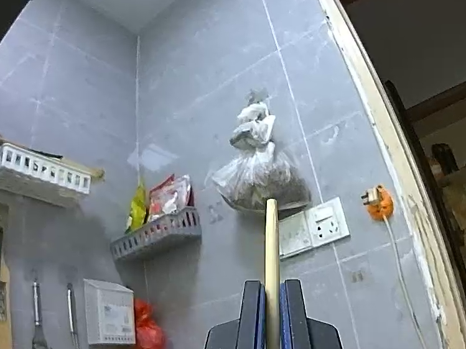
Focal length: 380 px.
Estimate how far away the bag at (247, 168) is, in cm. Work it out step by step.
True span ~ 17.1 cm
Opposite edges: (214, 185), (284, 151)
Apparent span = sqrt((284 - 214)**2 + (185 - 151)**2) = 78 px
Depth = focal length * true span / apparent span = 380 * 17.1 / 78 = 83.3 cm
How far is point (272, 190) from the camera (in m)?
0.802
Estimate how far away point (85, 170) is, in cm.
88.1
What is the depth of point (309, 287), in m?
0.780
